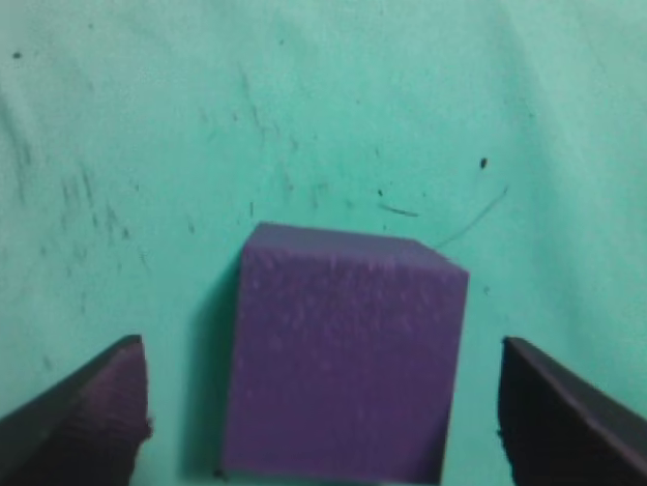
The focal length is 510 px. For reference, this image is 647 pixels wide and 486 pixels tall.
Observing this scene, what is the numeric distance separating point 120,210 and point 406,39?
0.111 meters

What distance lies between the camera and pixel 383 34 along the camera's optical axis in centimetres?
16.7

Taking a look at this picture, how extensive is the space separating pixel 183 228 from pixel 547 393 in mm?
122

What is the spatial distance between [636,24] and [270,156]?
132mm

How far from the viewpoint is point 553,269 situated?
7.15 inches

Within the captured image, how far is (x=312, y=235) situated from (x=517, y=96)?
0.086 metres

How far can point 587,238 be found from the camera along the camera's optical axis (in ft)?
0.593

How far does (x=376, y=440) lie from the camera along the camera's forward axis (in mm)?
127

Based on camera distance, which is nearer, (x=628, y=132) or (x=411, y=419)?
(x=411, y=419)

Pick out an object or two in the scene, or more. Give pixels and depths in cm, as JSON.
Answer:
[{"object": "table", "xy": [301, 108], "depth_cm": 16.9}]

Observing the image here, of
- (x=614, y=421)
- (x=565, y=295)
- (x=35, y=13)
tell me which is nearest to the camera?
(x=614, y=421)

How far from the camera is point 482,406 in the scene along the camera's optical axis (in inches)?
7.37

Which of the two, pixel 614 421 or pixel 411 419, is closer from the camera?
pixel 614 421

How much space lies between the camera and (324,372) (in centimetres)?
12.4

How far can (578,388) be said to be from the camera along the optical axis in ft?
0.307

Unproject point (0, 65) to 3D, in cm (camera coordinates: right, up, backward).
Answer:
(-10.3, 5.7, -16.2)

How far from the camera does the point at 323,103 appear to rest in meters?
0.169

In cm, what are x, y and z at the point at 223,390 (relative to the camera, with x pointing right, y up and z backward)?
(-3.5, -5.2, -18.1)
